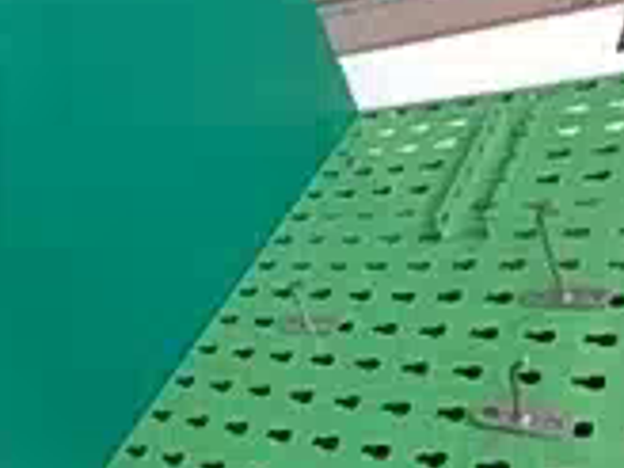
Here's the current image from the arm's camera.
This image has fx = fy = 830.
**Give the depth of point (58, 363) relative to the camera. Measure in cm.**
78.1

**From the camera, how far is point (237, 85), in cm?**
104.2

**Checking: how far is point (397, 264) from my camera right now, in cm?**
94.2

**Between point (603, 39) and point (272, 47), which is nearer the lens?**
point (272, 47)

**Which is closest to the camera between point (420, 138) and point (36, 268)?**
point (36, 268)

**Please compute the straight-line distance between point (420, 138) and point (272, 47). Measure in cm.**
23.6

